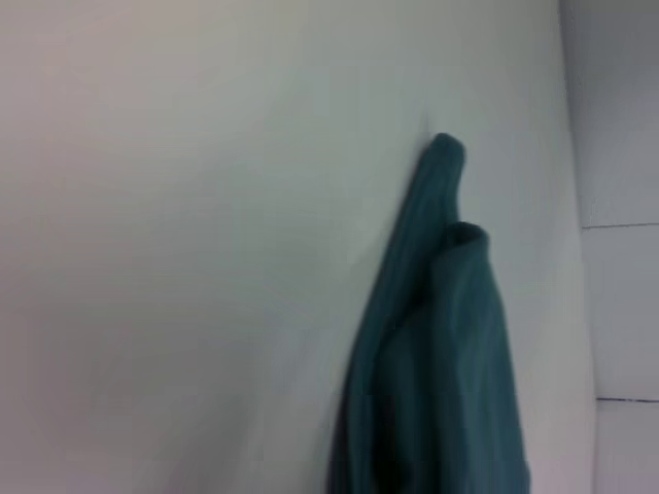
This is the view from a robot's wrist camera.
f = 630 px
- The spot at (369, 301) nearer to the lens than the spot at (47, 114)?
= nope
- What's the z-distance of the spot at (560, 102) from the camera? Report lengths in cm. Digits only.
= 78.2
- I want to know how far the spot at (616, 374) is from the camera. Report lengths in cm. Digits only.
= 110.9
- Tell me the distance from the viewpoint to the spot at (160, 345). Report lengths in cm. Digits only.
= 12.4
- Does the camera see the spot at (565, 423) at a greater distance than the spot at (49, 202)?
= yep
